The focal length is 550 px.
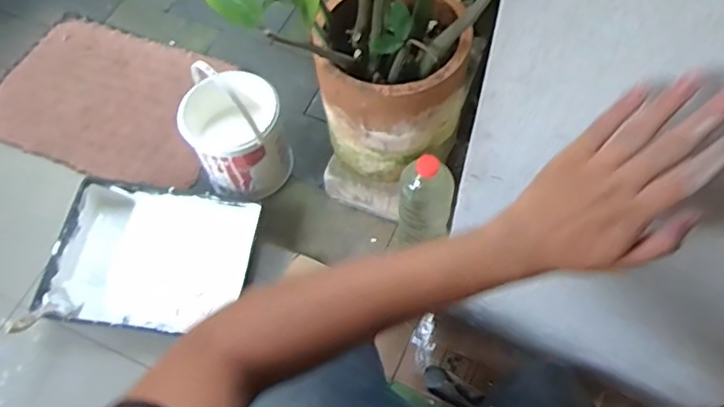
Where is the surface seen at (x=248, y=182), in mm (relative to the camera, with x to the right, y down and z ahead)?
(-228, -43, 1108)

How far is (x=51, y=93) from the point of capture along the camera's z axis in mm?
1294

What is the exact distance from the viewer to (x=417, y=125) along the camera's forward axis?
88.4cm

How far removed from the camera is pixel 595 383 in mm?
918

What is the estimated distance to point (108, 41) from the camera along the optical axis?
4.565 ft

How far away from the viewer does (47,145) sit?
1.257m

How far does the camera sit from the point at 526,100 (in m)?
0.447

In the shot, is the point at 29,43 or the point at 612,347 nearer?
the point at 612,347

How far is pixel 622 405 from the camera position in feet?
2.967

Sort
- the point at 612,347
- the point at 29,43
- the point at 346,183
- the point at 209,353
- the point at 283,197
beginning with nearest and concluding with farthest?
1. the point at 209,353
2. the point at 612,347
3. the point at 346,183
4. the point at 283,197
5. the point at 29,43

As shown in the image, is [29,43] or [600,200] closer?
[600,200]

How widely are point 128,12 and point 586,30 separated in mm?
1443

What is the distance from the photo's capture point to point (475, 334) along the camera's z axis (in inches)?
38.98

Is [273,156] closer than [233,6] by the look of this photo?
No

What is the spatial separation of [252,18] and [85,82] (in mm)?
889

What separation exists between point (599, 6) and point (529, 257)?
173 mm

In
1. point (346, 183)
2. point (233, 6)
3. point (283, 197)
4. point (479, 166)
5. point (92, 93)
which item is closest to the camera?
point (479, 166)

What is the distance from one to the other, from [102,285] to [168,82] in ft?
1.571

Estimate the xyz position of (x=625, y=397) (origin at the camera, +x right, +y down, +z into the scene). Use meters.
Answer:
(0.432, 0.319, 0.905)

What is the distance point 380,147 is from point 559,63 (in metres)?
0.545

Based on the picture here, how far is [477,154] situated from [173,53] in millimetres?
1085

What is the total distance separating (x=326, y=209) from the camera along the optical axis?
45.63 inches

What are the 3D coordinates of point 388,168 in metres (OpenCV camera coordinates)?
(0.048, -0.064, 0.995)
